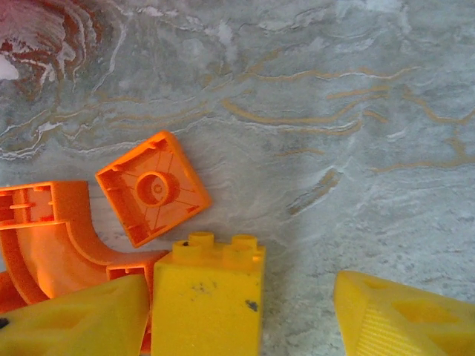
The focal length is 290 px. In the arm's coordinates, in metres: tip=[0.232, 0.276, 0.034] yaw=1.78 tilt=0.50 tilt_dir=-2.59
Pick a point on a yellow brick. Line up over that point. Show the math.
Yellow brick: at (208, 297)
Going straight down, the gripper lands at: (241, 287)
Gap right in the picture ≈ -0.007 m
Gap up in the picture ≈ 0.001 m
Picture right, in the arm's axes = (cos(yaw), sin(yaw)) = (cos(1.78), sin(1.78)) = (-0.208, 0.978)
Picture up, in the arm's axes = (-sin(yaw), cos(yaw)) = (-0.978, -0.208)
Move = gap right × picture right + gap up × picture up = -0.007 × (-0.208, 0.978) + 0.001 × (-0.978, -0.208) = (0.000, -0.007) m
New position = tip + move = (0.232, 0.276) + (0.000, -0.007) = (0.232, 0.269) m
Length of the move = √(0.000² + (-0.007)²) = 0.007 m
Already lined up (within 0.02 m)? 0.007 < 0.02, so yes
